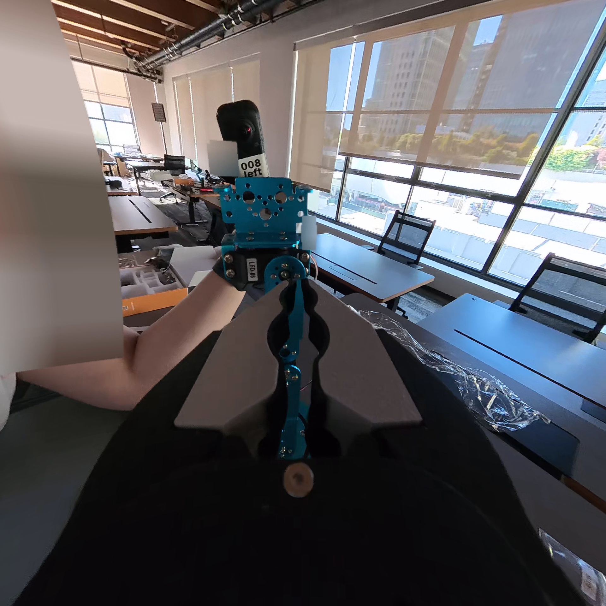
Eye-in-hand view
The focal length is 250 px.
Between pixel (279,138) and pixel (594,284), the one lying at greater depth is pixel (279,138).
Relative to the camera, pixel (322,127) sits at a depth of 4.1 meters.
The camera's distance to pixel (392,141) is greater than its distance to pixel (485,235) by 0.5 meters.
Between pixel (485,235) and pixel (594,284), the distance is 1.5 meters.
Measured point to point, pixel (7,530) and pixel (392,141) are 4.3 meters apart.
